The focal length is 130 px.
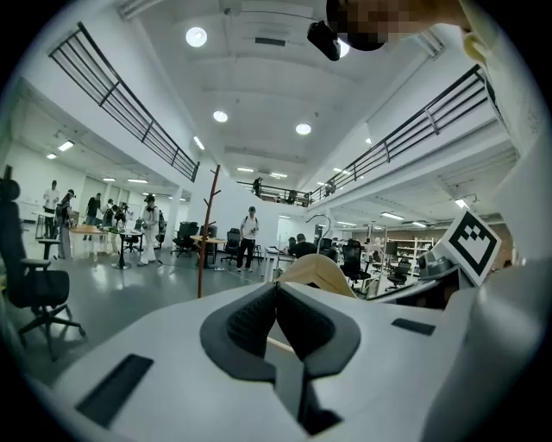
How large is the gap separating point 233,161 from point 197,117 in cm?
368.4

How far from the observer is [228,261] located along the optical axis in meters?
4.198

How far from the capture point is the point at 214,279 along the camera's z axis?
2.653 meters

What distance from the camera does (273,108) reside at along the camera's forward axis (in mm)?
4079

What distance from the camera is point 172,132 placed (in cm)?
353.1

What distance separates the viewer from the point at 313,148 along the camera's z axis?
592.7cm

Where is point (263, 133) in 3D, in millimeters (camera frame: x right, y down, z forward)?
(-525, -3955, 5401)

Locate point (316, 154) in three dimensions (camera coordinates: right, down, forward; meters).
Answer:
(2.176, -3.370, 6.318)

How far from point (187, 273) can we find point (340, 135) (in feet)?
23.667

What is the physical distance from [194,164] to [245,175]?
3.930m

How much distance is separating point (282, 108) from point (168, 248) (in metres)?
6.920

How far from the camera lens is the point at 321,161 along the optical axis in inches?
263.81

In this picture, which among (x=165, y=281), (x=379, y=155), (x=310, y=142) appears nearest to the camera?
(x=165, y=281)

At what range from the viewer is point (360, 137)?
14.033ft

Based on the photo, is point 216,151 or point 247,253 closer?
point 247,253

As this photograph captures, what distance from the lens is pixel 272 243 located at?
5.372 m

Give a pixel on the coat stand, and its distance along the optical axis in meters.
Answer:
(205, 232), 1.121 meters

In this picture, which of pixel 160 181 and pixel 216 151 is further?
pixel 216 151
